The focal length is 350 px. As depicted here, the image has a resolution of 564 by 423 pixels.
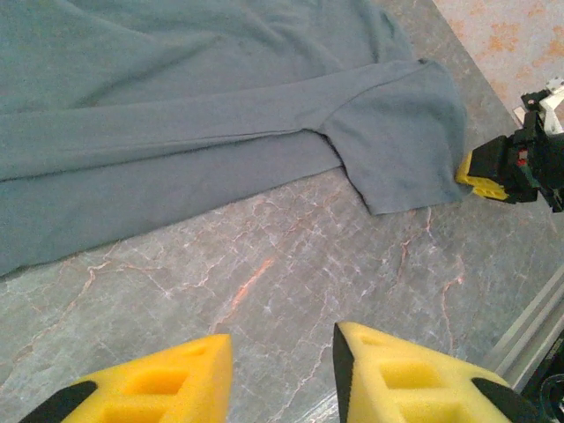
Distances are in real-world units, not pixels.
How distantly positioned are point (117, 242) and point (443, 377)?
23.6cm

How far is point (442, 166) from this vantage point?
1.458ft

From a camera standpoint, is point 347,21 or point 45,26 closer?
point 45,26

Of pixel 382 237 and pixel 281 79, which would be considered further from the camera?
pixel 281 79

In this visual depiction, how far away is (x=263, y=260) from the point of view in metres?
0.291

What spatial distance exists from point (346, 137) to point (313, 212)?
0.112m

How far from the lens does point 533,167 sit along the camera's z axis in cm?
34.2

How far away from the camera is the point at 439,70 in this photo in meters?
0.511

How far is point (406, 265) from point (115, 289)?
0.272m

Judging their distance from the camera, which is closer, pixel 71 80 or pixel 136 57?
pixel 71 80

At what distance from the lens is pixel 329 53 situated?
43.3 centimetres

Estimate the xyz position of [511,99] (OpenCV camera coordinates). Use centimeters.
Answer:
(42.2, -20.4, 61.9)

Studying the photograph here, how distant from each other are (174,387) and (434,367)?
0.051 meters

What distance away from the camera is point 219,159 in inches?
12.14

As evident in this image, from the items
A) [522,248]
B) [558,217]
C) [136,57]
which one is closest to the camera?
[136,57]

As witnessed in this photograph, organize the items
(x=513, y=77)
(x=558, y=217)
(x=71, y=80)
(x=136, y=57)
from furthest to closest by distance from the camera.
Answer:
(x=513, y=77) > (x=558, y=217) > (x=136, y=57) > (x=71, y=80)

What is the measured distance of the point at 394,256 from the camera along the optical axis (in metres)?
0.354

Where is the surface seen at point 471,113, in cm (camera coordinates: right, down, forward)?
(29.5, -15.1, 52.4)

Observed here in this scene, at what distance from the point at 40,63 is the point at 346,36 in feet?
1.178

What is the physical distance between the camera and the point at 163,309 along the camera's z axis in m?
0.245

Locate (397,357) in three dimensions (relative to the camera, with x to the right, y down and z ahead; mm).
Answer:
(24, 29, 69)

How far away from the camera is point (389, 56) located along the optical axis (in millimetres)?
488

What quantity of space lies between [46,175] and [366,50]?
412 millimetres
